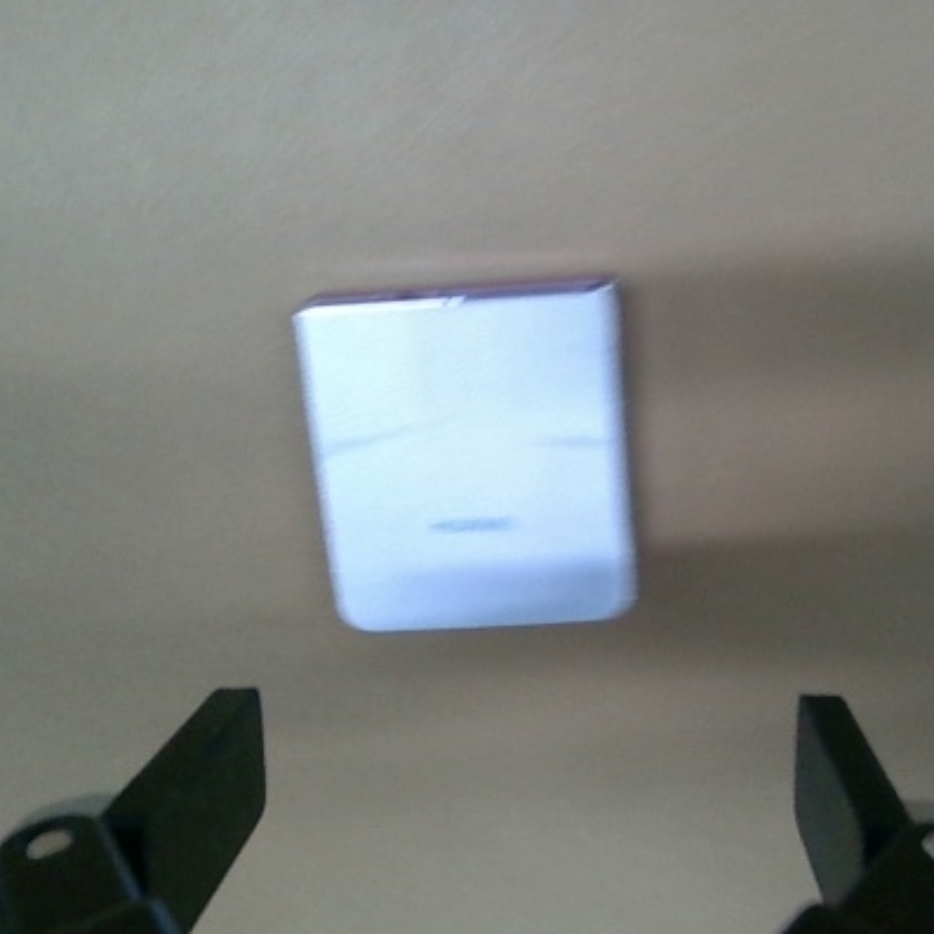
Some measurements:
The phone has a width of three inches.
